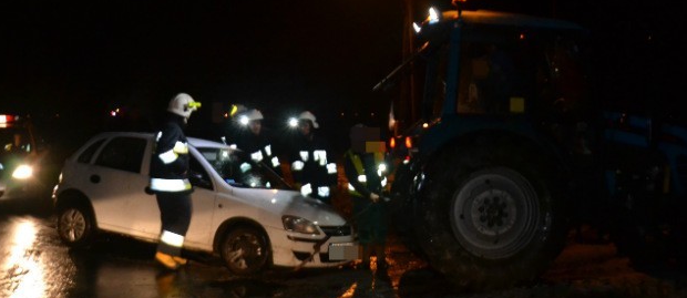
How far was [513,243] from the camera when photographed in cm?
637

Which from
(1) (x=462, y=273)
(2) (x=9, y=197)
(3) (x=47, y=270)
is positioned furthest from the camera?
(2) (x=9, y=197)

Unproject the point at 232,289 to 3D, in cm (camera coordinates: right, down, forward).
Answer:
(-106, 134, 700)

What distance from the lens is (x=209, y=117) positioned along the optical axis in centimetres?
1836

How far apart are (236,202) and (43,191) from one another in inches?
285

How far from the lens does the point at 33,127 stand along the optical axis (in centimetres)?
1470

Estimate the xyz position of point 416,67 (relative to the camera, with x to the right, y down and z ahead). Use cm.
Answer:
(70, -80, 720)

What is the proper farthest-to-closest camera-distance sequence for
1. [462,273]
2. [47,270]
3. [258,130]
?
[258,130]
[47,270]
[462,273]

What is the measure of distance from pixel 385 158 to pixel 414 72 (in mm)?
950

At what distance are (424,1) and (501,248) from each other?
12.7 metres

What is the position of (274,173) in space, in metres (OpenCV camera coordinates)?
(-0.83, 0.29, 8.85)

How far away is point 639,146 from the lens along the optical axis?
664cm

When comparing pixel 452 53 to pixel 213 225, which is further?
pixel 213 225

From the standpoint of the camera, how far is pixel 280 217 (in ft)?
24.8

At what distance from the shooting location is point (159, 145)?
25.2 feet

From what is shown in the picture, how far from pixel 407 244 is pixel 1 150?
32.9 ft

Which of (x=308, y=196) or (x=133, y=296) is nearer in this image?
(x=133, y=296)

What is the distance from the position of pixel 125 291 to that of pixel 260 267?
53.5 inches

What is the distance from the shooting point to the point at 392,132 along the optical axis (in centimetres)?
832

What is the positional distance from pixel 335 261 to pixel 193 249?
1579 millimetres

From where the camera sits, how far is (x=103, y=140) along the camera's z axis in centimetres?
908

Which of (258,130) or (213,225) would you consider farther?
(258,130)

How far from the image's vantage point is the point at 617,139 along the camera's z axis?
6.64 metres
